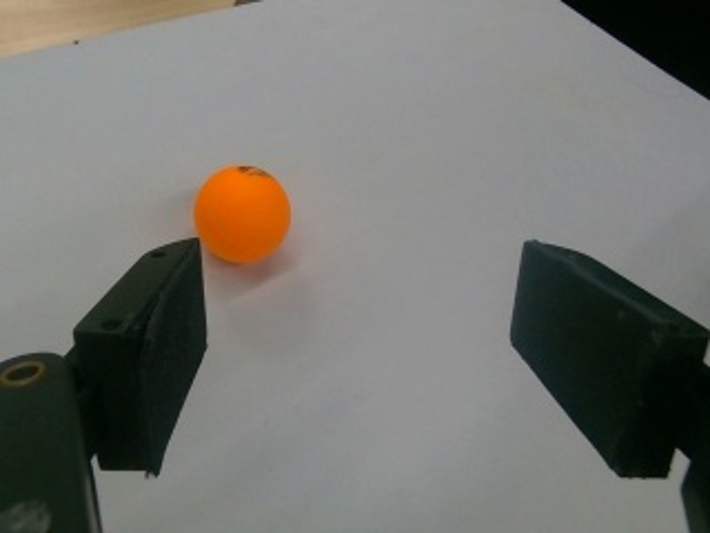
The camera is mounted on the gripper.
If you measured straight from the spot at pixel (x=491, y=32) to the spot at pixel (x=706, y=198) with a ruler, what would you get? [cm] 19.0 centimetres
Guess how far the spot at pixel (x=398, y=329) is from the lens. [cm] 21.3 centimetres
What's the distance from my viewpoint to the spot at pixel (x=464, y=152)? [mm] 293 millimetres
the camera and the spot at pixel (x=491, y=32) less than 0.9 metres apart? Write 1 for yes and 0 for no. 1
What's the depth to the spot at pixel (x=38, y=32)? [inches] 11.3 inches
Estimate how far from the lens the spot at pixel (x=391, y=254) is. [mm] 236 millimetres
